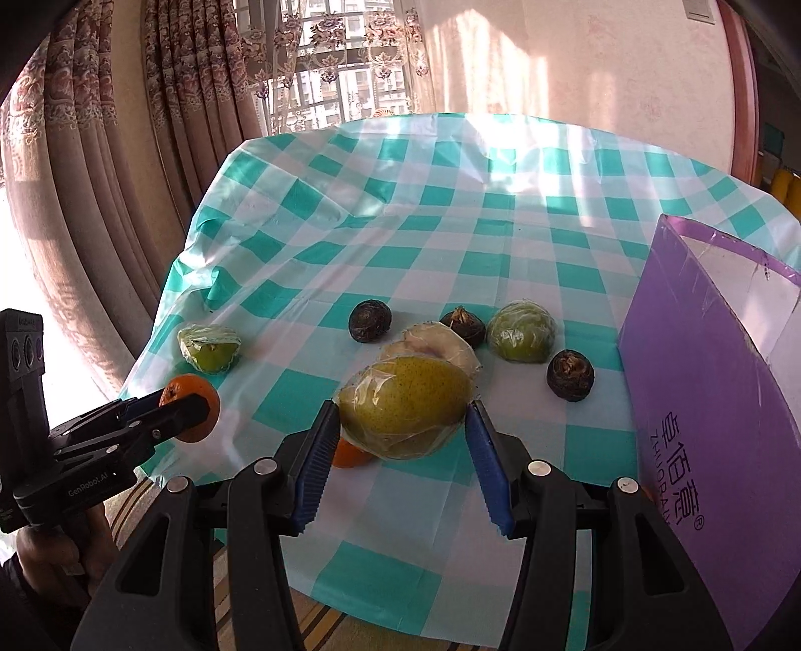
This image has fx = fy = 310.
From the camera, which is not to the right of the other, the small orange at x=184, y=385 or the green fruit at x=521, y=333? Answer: The small orange
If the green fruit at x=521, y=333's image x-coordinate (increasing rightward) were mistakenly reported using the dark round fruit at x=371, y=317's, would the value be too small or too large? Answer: Too small
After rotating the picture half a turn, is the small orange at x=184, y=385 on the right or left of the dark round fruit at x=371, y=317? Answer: Right
